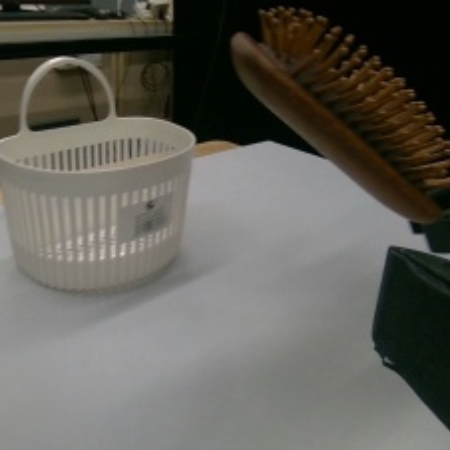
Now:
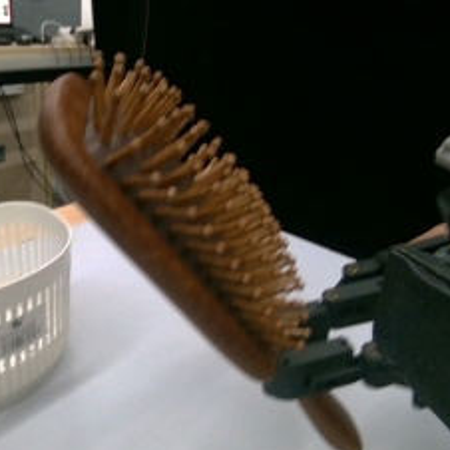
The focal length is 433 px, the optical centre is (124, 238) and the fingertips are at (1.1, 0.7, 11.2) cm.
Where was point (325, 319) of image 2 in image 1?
out of view
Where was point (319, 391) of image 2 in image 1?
out of view
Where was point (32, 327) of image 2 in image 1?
[161, 213]
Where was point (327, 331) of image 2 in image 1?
out of view
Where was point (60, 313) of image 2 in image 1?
[180, 212]
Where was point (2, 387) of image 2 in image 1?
[131, 268]
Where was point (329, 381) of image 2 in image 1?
out of view
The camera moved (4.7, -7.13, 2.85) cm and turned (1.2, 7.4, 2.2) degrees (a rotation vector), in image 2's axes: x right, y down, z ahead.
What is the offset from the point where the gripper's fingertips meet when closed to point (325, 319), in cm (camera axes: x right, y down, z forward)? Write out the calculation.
In image 1: out of view, so can't triangulate
Estimated depth ≈ 20.6 cm
Right of the camera = (x - centre x) * depth / focal length = (325 - 124) * 20.6 / 433 = 9.6 cm
Down from the camera = (y - centre y) * depth / focal length = (319 - 238) * 20.6 / 433 = 3.9 cm
From the fingertips = (right, down, depth) - fingertips = (9.6, 3.9, 20.6) - (1.1, 0.7, 11.2) = (8.5, 3.2, 9.4) cm
Between the fingers? no
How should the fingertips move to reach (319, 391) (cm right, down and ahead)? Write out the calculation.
In image 1: out of view, so can't triangulate
Estimated depth ≈ 18.3 cm
Right of the camera = (x - centre x) * depth / focal length = (319 - 124) * 18.3 / 433 = 8.2 cm
Down from the camera = (y - centre y) * depth / focal length = (391 - 238) * 18.3 / 433 = 6.5 cm
From the fingertips = (right, down, depth) - fingertips = (8.2, 6.5, 18.3) - (1.1, 0.7, 11.2) = (7.1, 5.8, 7.1) cm
Between the fingers? no
